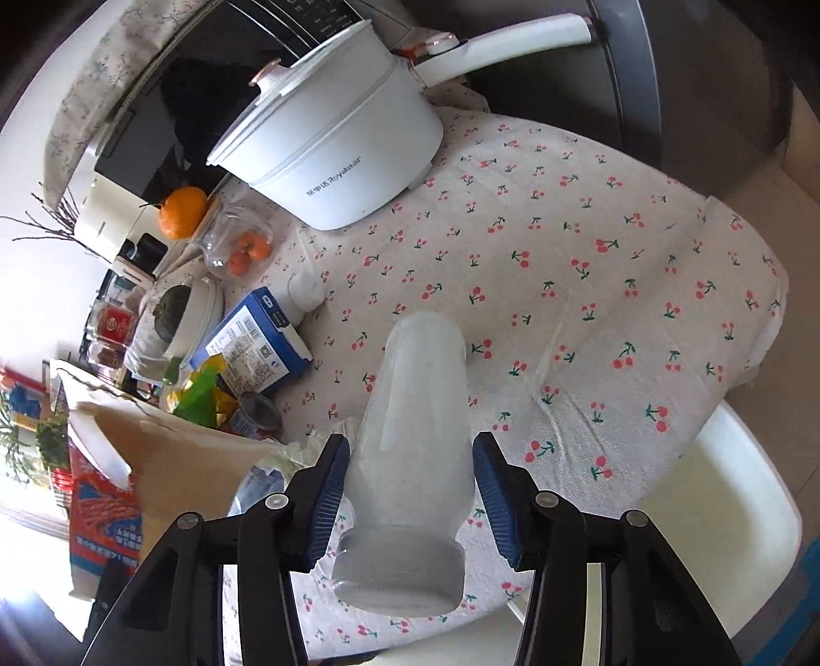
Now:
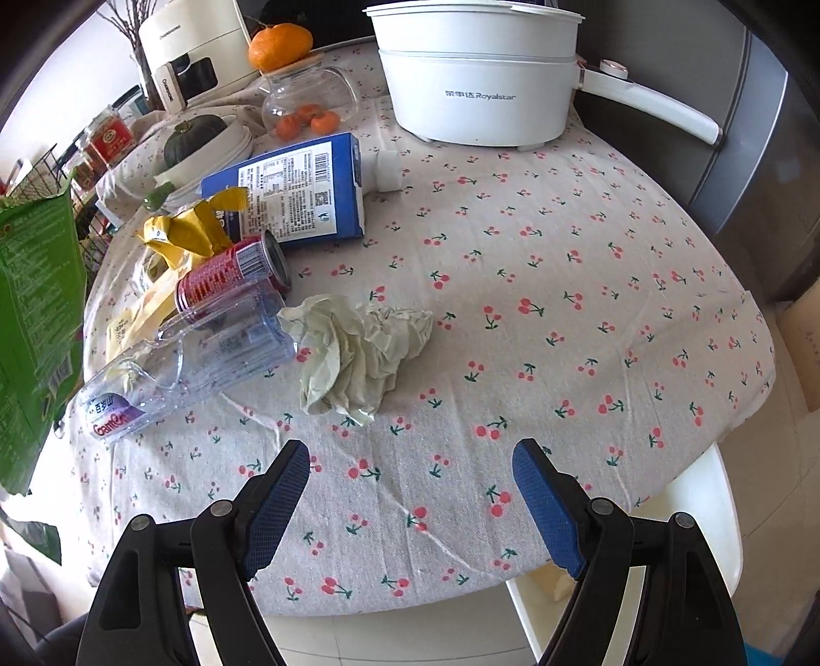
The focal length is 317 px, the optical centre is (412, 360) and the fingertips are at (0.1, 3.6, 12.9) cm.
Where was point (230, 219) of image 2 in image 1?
[222, 384]
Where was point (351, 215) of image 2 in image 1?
[291, 354]
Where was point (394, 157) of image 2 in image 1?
[300, 282]
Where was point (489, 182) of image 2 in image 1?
[389, 249]
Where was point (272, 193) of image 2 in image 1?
[235, 359]
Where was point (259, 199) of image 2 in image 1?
[230, 366]
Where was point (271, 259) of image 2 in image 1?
[255, 415]
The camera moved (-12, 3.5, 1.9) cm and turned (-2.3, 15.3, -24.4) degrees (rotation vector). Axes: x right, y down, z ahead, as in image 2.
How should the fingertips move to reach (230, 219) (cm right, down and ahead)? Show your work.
In image 1: (222, 384)
Lens distortion: noticeable, but triangulation still works here
With the camera's turn undone = (222, 384) rotated by (2.3, -15.3, 24.4) degrees = (95, 255)
Parallax in x = 95 − 230 = -135 px
Pixels from centre = 95 − 412 = -317 px
Depth = (focal length × move right − pixels from centre × move ahead) / parallax = (317 × (-12) − (-317) × 1.9) / (-135) = (-3804 − (-602.3)) / (-135) = -3201.7 / (-135) = 23.7 cm
Right of the camera ≈ -16.8 cm
Down from the camera ≈ -13.2 cm
Offset = (right, down, depth) − fingertips = (-16.8, -13.2, 23.7) − (0.1, 3.6, 12.9) = (-16.9, -16.8, 10.8) cm
Between the fingers? no
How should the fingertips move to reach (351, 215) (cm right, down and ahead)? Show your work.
In image 1: (291, 354)
Lens distortion: small
With the camera's turn undone = (291, 354) rotated by (2.3, -15.3, 24.4) degrees = (201, 263)
Parallax in x = 201 − 351 = -150 px
Pixels from centre = 201 − 412 = -211 px
Depth = (focal length × move right − pixels from centre × move ahead) / parallax = (317 × (-12) − (-211) × 1.9) / (-150) = (-3804 − (-400.9)) / (-150) = -3403.1 / (-150) = 22.7 cm
Right of the camera ≈ -4.8 cm
Down from the camera ≈ -11.4 cm
Offset = (right, down, depth) − fingertips = (-4.8, -11.4, 22.7) − (0.1, 3.6, 12.9) = (-4.9, -15.0, 9.8) cm
Between the fingers? no
